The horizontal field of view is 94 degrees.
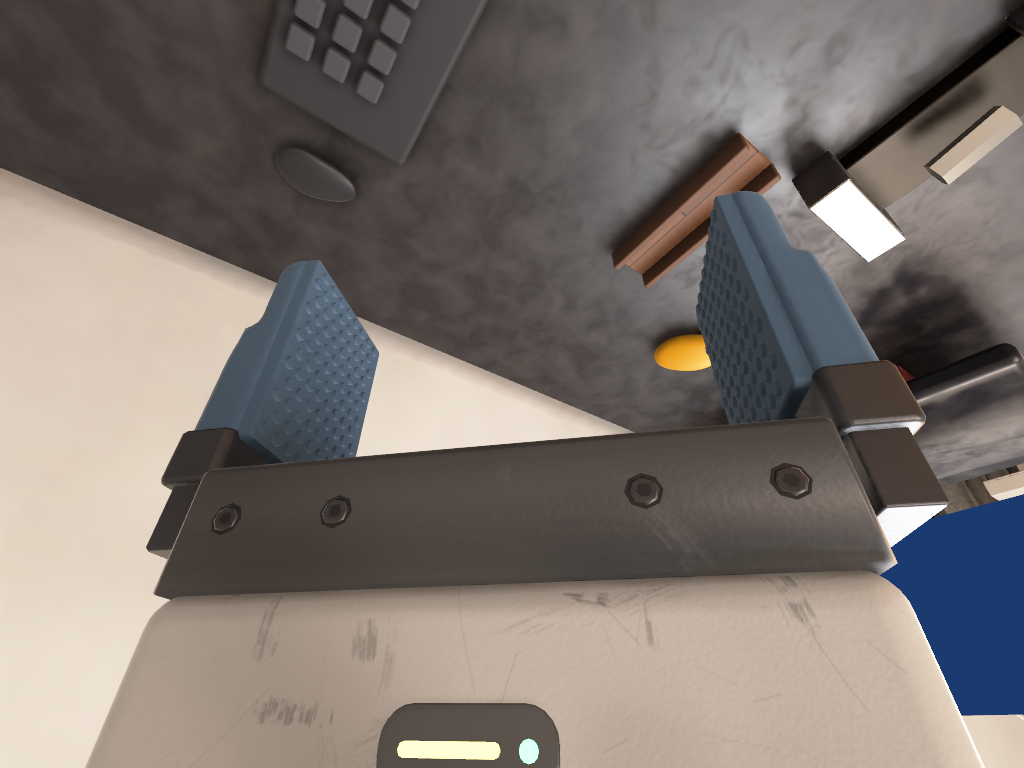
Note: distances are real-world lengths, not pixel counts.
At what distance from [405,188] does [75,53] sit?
0.984 ft

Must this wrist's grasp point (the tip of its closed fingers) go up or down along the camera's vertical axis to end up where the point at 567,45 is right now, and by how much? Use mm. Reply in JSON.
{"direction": "up", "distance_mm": 268}

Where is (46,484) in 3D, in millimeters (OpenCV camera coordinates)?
(-435, 94, 448)

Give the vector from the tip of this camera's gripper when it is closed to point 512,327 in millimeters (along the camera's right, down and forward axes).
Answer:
(-1, -57, 573)

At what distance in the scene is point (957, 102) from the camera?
0.431 metres

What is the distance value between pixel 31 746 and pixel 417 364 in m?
0.556

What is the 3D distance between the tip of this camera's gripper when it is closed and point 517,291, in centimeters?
52.6

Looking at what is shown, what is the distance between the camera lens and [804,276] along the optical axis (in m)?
0.086

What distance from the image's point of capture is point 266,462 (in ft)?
0.322

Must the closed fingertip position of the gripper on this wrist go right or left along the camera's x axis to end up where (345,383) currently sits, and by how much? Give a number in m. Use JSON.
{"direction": "left", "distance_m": 0.046}

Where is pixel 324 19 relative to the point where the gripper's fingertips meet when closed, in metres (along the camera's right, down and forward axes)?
(-0.154, -0.270, 0.260)

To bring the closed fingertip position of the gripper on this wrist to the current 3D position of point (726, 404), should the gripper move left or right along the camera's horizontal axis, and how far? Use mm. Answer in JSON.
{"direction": "right", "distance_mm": 49}

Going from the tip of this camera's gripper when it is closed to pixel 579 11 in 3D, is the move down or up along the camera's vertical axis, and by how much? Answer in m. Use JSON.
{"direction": "up", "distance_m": 0.282}

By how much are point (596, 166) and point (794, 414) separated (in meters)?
0.483

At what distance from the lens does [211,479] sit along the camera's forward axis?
77mm

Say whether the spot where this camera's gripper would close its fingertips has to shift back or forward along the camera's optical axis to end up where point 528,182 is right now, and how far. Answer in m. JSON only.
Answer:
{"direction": "forward", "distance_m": 0.390}

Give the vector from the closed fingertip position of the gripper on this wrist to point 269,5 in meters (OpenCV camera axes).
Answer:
(-0.202, -0.287, 0.267)

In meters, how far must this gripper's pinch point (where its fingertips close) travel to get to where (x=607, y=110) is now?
0.415

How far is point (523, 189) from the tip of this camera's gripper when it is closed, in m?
0.439

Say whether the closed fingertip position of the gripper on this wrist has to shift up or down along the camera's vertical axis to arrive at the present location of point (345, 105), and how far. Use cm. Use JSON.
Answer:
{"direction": "up", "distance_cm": 23.0}
